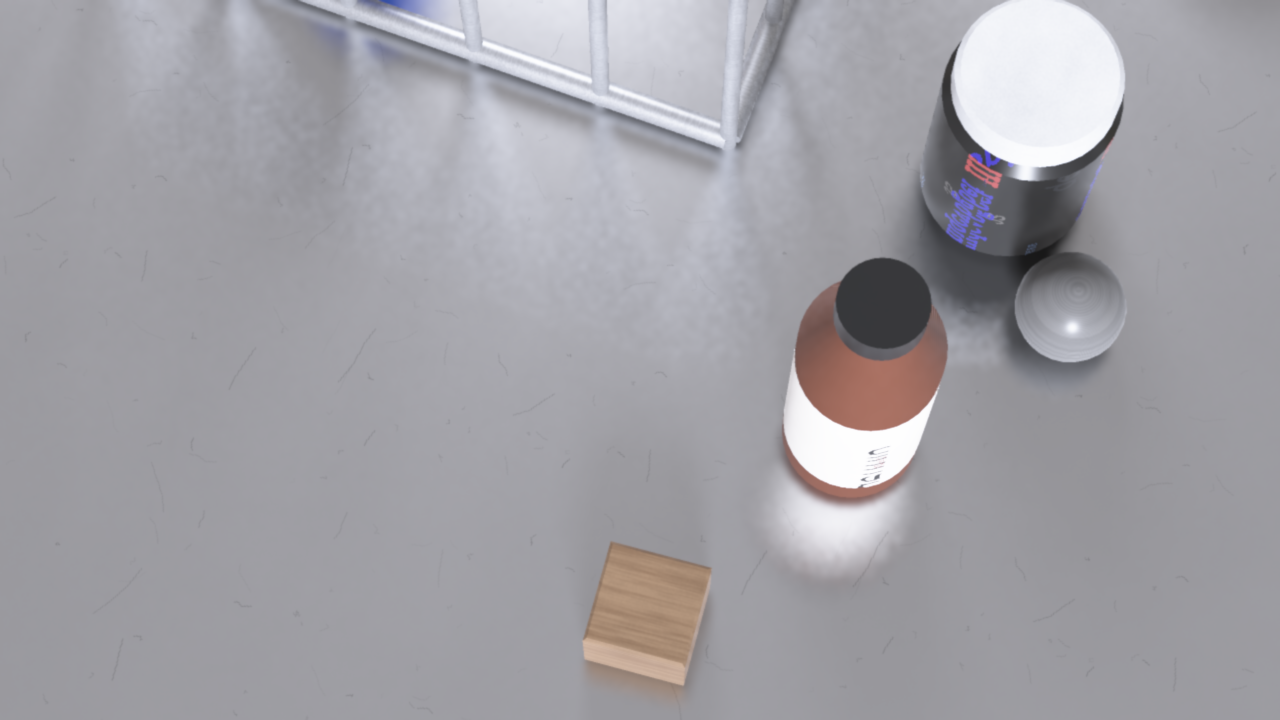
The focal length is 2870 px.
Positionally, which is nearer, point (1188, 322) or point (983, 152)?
point (983, 152)

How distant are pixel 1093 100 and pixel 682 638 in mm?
230

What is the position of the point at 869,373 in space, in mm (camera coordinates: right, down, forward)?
(73, 4, 915)

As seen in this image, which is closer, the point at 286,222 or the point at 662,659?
the point at 662,659

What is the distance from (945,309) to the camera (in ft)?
3.465

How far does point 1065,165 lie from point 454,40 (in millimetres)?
242

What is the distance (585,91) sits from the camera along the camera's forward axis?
42.12 inches

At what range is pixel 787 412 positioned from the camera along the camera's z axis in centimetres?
100.5

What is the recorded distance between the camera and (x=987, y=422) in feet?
3.425

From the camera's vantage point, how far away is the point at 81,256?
1.063 m

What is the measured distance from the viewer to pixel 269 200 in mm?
1069

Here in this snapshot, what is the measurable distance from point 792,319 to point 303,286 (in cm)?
18.1

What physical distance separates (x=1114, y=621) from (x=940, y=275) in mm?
142

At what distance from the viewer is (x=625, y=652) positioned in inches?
38.76

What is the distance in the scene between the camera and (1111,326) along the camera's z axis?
1.022m

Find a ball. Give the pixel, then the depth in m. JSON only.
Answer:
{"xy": [1070, 306], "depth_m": 1.016}

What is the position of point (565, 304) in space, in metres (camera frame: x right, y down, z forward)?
(-0.027, -0.020, 1.057)

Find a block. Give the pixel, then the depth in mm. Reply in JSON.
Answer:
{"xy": [646, 613], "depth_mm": 987}
